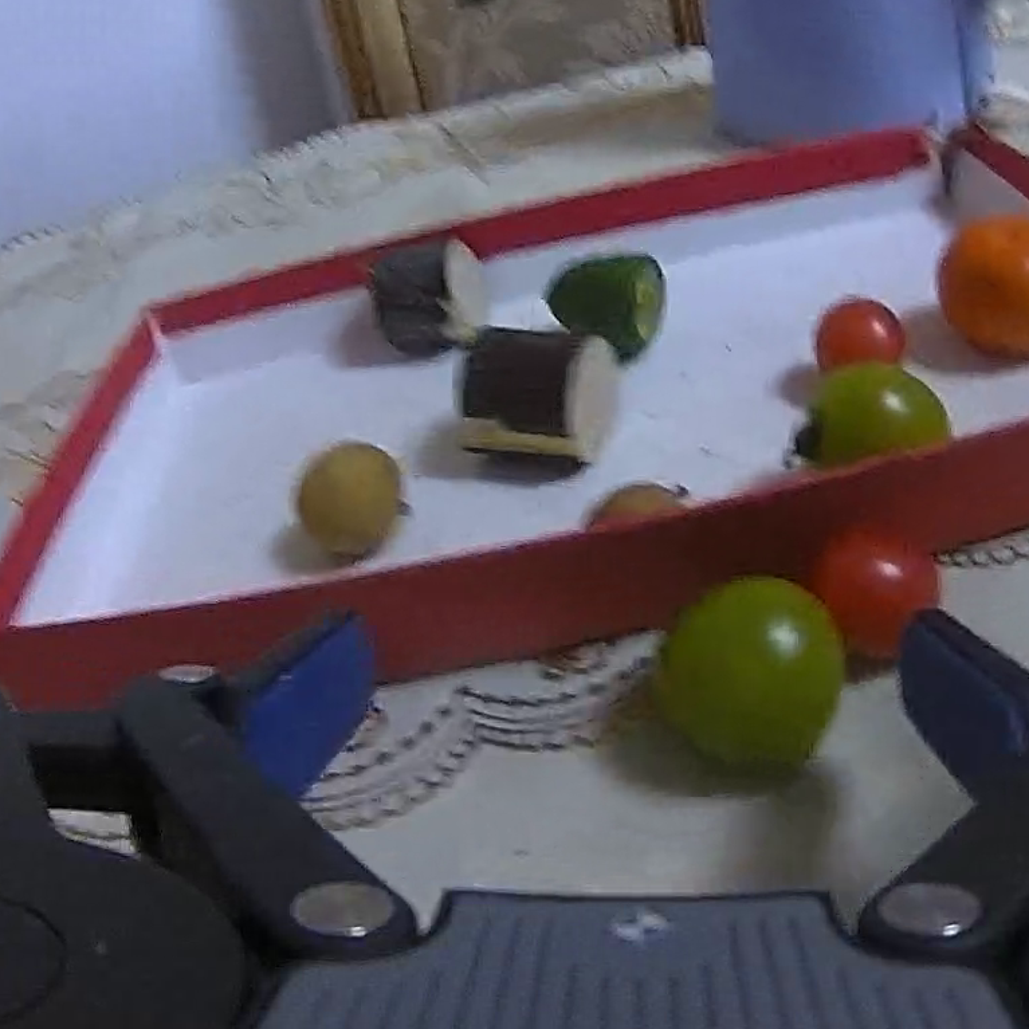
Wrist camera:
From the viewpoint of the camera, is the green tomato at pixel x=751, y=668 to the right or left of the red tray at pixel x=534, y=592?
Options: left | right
right
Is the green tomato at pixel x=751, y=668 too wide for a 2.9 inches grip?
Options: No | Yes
No
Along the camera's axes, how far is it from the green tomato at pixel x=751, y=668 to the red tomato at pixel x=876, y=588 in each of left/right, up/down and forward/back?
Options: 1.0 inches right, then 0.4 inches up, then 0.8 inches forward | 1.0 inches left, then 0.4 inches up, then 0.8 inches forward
1.0 inches right, then 0.4 inches up, then 0.8 inches forward
